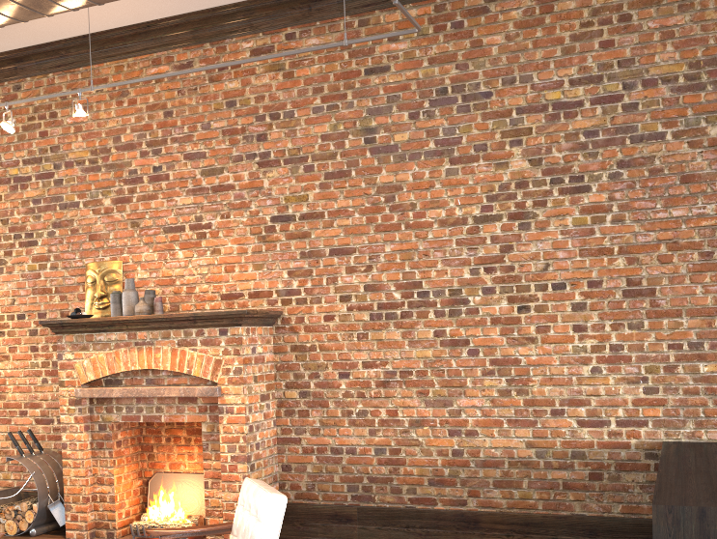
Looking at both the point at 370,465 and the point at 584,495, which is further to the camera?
the point at 370,465

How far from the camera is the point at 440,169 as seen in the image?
671 centimetres

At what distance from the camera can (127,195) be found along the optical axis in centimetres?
771

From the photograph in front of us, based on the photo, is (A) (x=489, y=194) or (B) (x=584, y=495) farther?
(A) (x=489, y=194)

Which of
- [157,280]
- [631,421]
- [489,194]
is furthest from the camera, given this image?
[157,280]

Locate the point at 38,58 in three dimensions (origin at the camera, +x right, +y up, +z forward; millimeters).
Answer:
(-2946, 1925, 8036)

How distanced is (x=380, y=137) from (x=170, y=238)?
6.78ft

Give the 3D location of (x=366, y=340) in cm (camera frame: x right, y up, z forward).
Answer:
(6, -57, 683)

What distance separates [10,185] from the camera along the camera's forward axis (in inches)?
322

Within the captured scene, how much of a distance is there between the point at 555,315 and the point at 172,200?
3.43 meters

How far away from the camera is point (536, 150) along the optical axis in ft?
21.2

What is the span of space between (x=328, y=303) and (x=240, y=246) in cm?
94

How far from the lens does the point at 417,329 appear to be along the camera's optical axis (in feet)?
22.0

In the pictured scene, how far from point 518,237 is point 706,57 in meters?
1.70

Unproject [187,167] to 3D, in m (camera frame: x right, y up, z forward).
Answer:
(-1.48, 0.87, 7.50)

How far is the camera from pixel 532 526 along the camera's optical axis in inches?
247

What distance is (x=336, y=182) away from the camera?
23.0ft

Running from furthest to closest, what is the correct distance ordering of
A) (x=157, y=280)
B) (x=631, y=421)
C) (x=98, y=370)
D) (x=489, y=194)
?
(x=157, y=280), (x=98, y=370), (x=489, y=194), (x=631, y=421)

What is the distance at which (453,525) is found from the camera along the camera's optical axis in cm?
647

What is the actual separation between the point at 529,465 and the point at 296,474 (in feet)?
6.30

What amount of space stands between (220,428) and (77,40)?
3.73 m

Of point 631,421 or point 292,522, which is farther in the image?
point 292,522

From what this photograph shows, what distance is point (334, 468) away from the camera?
6859mm
